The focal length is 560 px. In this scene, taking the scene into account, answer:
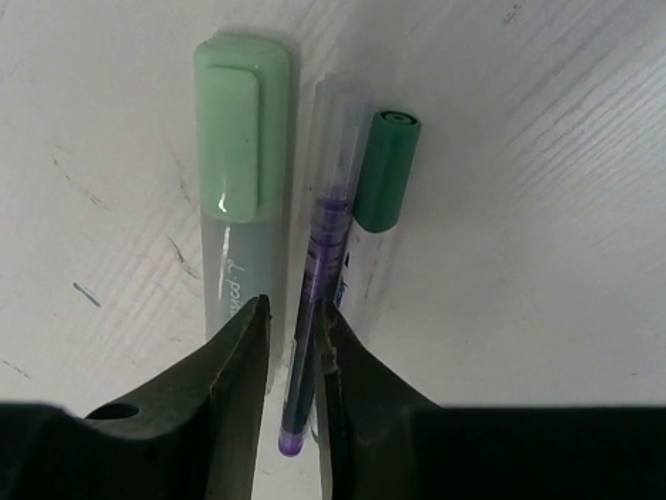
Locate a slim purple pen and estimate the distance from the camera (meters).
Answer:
(321,287), 0.167 meters

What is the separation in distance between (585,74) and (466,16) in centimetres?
3.1

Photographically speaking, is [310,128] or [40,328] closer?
[310,128]

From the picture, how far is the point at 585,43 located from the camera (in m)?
0.128

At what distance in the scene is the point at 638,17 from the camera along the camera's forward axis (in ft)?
0.405

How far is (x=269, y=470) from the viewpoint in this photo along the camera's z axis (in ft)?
0.756

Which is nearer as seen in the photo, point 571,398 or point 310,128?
point 310,128

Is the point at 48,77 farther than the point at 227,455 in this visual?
Yes

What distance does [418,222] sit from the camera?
15.9 cm

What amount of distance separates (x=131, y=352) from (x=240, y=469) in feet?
0.420

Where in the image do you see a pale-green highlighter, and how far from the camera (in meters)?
[236,206], 0.147 meters

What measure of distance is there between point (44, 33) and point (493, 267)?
142 mm

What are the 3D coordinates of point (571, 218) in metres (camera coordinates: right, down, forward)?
(0.064, -0.009, 0.150)

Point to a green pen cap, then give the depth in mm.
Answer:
[388, 171], 145 mm

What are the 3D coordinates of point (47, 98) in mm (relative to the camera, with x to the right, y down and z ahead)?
(-84, -44, 159)

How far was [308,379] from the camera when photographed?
0.618 feet

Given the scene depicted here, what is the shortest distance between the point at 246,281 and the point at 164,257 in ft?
0.120

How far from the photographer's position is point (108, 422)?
68 millimetres

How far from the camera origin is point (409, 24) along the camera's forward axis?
5.20 inches

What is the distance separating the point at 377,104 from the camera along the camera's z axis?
143mm
